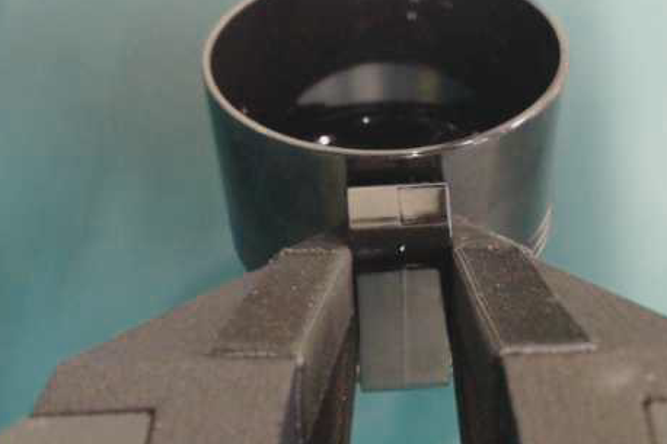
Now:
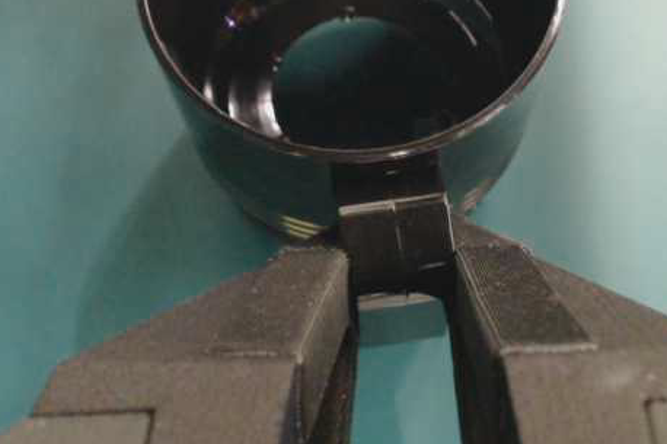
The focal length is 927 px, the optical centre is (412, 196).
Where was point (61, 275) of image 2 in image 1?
hidden
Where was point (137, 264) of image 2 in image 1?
hidden
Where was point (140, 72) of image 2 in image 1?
[216, 241]
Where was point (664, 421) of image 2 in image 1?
on the gripper
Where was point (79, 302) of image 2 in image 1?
out of view
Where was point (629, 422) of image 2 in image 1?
on the gripper
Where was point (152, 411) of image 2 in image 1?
on the gripper
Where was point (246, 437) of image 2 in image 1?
on the gripper
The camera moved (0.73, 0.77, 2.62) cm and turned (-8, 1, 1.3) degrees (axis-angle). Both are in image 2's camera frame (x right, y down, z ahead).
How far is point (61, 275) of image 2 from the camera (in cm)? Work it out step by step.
In image 1: hidden, so can't triangulate
Depth by eye ≈ 19.6 cm
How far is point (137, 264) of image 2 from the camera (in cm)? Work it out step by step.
In image 1: hidden, so can't triangulate
Depth by eye ≈ 19.7 cm
